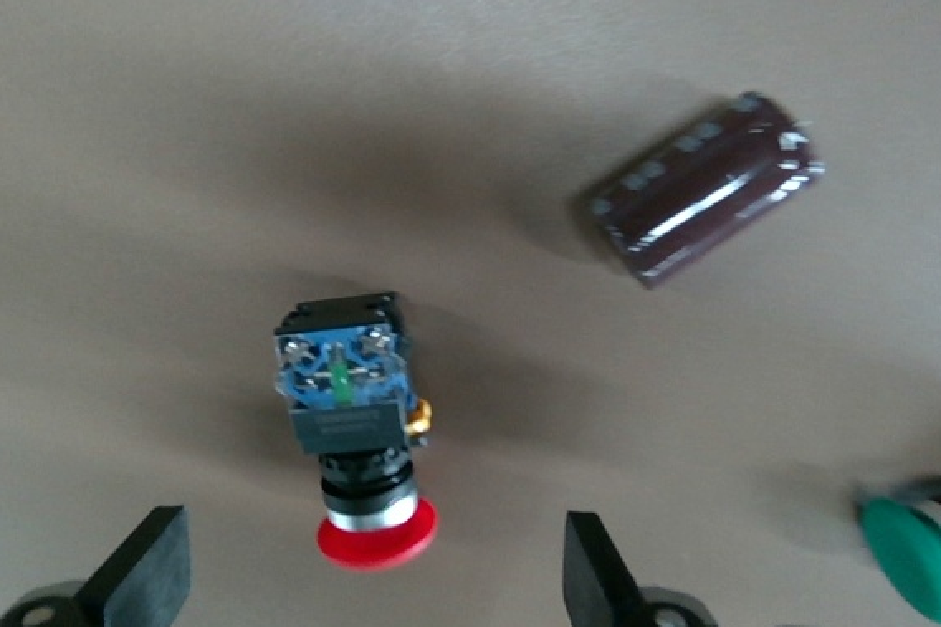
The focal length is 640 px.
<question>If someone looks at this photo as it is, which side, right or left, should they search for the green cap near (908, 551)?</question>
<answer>right</answer>
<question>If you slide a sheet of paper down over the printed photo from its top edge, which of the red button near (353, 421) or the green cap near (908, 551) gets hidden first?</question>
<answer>the red button</answer>
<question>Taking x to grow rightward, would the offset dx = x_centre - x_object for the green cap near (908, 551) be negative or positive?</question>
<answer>negative</answer>
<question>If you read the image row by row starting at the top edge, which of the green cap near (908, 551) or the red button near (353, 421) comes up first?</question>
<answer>the red button</answer>
